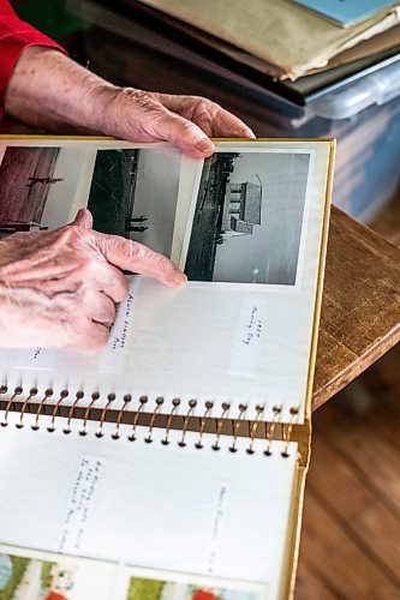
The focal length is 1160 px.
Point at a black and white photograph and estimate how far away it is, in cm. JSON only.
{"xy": [249, 219], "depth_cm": 87.3}
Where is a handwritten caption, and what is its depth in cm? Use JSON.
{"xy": [81, 504], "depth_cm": 75.8}
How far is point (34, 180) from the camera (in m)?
0.924
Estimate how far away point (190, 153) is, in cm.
91.4
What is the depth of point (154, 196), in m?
0.897
